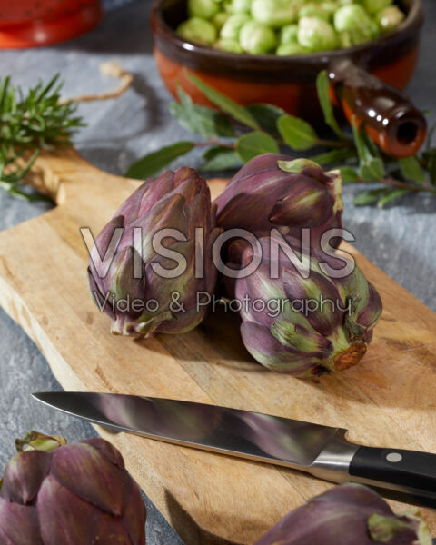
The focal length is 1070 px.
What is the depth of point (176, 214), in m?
0.555
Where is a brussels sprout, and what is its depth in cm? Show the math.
Pixel: (316, 34)
Opposite edges: (298, 25), (337, 44)
Span in pixels = sqrt((337 - 298)^2 + (44 - 25)^2) = 43 px
Real span: about 3.1 cm
Depth = focal length * real span / span in pixels = 1070 * 3.1 / 43 = 77.1 cm
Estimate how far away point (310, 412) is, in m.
0.555
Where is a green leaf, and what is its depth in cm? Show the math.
Pixel: (224, 103)
Opposite edges: (186, 74), (258, 127)
Span in pixels = sqrt((258 - 186)^2 + (127 - 74)^2) = 89 px
Real span: about 6.1 cm
Depth = focal length * real span / span in pixels = 1070 * 6.1 / 89 = 73.3 cm
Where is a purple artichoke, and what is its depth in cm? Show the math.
Pixel: (348, 522)
Opposite edges: (255, 544), (424, 522)
Span in pixels = sqrt((424 - 255)^2 + (544 - 522)^2) = 170 px
Real span: about 7.3 cm
Depth = focal length * real span / span in pixels = 1070 * 7.3 / 170 = 45.9 cm
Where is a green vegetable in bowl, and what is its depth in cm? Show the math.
Pixel: (354, 25)
Opposite edges: (335, 13), (374, 37)
Span in pixels = sqrt((374 - 335)^2 + (37 - 13)^2) = 46 px
Real span: about 3.3 cm
Depth = focal length * real span / span in pixels = 1070 * 3.3 / 46 = 76.8 cm
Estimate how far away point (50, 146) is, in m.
0.751
